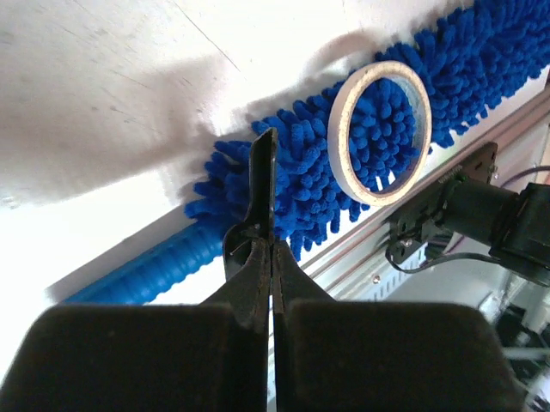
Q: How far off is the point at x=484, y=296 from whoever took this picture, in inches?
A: 27.8in
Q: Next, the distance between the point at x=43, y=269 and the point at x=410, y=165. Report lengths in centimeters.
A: 23.6cm
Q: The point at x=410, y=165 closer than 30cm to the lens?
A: yes
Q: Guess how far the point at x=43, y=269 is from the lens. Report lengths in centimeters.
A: 16.2cm
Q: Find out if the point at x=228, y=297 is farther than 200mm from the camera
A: no
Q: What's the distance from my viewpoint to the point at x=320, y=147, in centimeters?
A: 19.9cm
